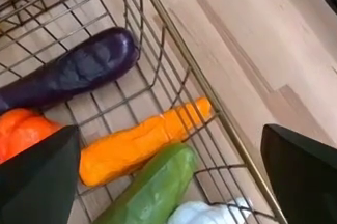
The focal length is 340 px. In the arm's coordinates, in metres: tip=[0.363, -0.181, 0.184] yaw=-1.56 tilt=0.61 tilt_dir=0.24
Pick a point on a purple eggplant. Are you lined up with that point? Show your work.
Purple eggplant: at (61, 73)
Spot straight below the gripper: (190, 154)
Gap right in the image ≈ -0.106 m
Gap up in the image ≈ 0.067 m
Image right, in the arm's axes = (cos(yaw), sin(yaw)) = (cos(-1.56), sin(-1.56)) = (0.011, -1.000)
Image up, in the arm's axes = (-sin(yaw), cos(yaw)) = (1.000, 0.011)
Move = gap right × image right + gap up × image up = -0.106 × (0.011, -1.000) + 0.067 × (1.000, 0.011) = (0.066, 0.107) m
Target = tip + move = (0.363, -0.181) + (0.066, 0.107) = (0.429, -0.074) m
Length of the move = √(0.066² + 0.107²) = 0.126 m
Lined up (within 0.02 m)? 0.126 ≥ 0.02, so no
